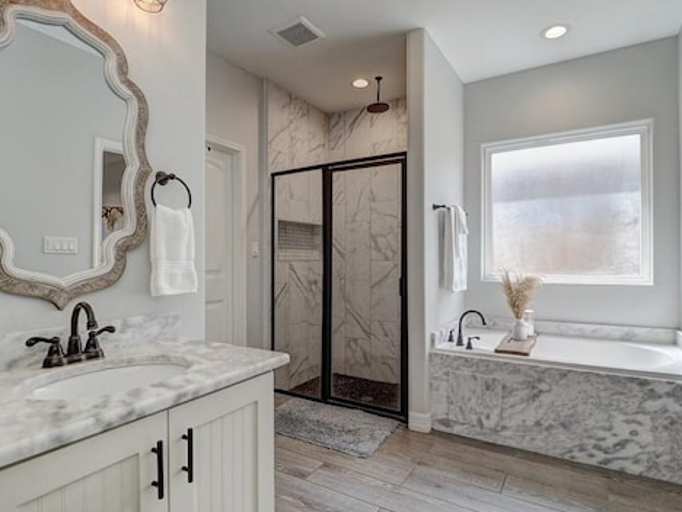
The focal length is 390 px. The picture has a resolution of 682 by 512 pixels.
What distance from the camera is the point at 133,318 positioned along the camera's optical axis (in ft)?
4.86

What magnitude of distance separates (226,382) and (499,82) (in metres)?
3.50

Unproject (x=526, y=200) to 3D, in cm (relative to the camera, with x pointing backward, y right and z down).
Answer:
(-342, 163, -49)

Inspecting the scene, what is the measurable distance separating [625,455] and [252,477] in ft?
7.04

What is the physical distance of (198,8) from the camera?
1767 millimetres

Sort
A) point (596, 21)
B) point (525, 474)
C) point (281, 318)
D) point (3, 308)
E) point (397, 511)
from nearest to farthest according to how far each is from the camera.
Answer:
point (3, 308)
point (397, 511)
point (525, 474)
point (596, 21)
point (281, 318)

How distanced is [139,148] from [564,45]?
3126mm

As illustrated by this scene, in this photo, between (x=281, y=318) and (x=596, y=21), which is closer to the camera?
(x=596, y=21)

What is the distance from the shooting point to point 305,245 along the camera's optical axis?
3593 millimetres

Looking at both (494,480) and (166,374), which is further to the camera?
(494,480)

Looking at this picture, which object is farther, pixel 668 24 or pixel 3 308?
pixel 668 24

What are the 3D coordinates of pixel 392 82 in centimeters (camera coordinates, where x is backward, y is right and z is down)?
(-357, 47, -158)

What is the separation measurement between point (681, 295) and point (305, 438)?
2.87 metres

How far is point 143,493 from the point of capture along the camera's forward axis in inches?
36.0

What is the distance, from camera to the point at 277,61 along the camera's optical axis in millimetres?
3223

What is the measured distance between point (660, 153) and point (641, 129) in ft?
0.80

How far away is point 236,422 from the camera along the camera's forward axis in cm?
117

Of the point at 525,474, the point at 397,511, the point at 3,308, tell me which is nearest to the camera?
the point at 3,308

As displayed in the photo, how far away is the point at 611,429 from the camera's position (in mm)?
2208

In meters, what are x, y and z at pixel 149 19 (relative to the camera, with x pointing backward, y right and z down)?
(-1.58, -0.77, -0.95)

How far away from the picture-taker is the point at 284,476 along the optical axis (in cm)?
213

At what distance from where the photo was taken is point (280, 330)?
351 centimetres

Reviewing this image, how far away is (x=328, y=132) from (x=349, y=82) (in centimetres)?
81
